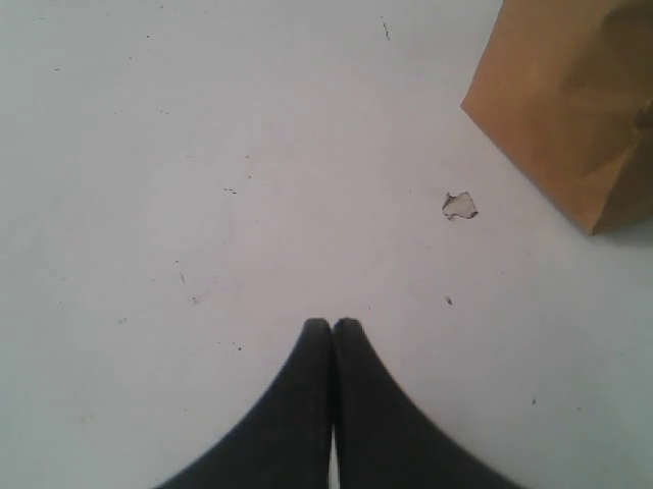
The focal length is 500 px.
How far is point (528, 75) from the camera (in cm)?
27.9
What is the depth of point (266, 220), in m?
0.294
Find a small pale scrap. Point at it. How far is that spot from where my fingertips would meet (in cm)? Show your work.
Where the fingertips would meet: pixel (332, 355), depth ≈ 12.0 cm
Small pale scrap: pixel (460, 207), depth ≈ 30.0 cm
Ahead = object depth − fingertip depth = 30.0 − 12.0 = 18.0 cm
Right of the fingertips ≈ 7.9 cm
Down from the fingertips ≈ -4.1 cm
Total distance = √(ahead² + right² + down²) = √(18.0² + 7.9² + (-4.1)²) = 20.1 cm
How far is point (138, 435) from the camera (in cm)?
21.2
